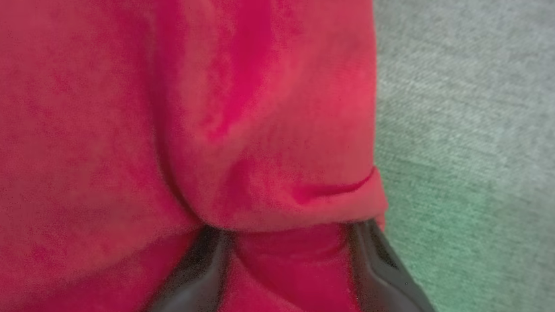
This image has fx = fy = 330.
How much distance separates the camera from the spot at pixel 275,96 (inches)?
3.0 in
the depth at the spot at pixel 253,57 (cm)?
7.7 cm
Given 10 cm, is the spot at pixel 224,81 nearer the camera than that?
yes
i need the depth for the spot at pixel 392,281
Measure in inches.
2.9 in
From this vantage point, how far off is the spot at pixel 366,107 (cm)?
8.2 cm
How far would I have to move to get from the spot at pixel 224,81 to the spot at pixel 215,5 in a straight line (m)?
0.017 m
